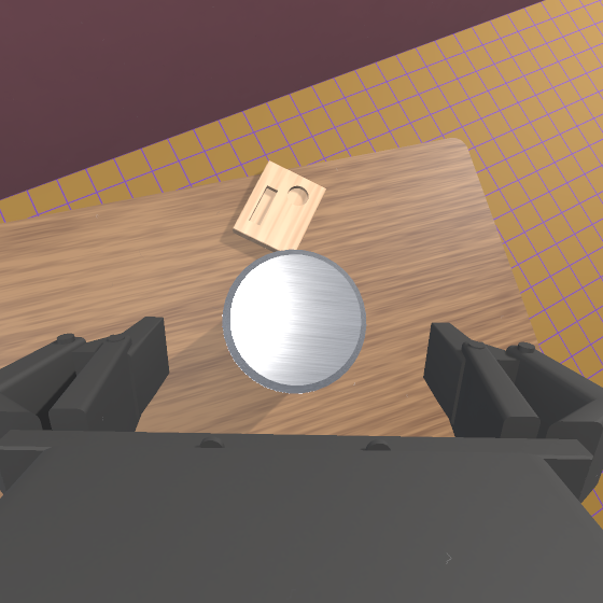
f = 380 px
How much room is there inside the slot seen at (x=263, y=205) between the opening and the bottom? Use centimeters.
0.5cm
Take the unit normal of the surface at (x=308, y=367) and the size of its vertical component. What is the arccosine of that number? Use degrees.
0°
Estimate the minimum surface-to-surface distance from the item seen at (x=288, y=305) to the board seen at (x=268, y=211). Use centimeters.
2.5cm
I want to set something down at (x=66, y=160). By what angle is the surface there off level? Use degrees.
90°
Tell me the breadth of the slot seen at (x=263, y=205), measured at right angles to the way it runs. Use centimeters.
1.0cm
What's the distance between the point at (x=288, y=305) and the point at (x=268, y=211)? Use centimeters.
13.6cm
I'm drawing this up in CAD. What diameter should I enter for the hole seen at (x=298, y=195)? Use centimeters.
1.7cm
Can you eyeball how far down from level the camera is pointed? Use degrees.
77°
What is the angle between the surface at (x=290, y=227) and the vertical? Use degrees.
90°
